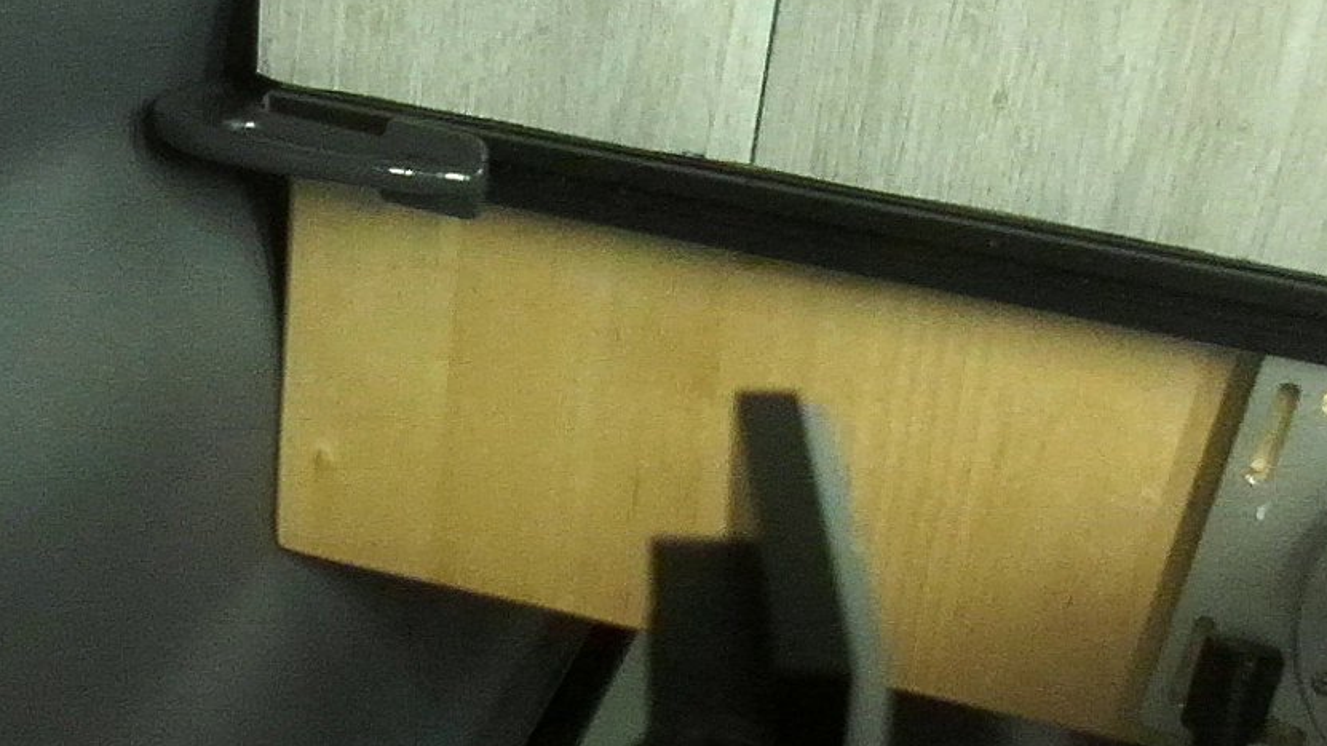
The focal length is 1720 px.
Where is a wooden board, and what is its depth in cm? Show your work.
Position in the image: (524, 352)
Edge pixels: (288, 350), (1187, 548)
Apparent size = √((1187 − 288)² + (548 − 350)²) = 921 px
Physical size ≈ 28.9 cm
Depth = focal length × physical size ÷ apparent size = 1720 × 28.9 ÷ 921 = 54.0 cm
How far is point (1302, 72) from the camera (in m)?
0.458
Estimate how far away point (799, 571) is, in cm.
11.9
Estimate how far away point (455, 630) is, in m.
0.736
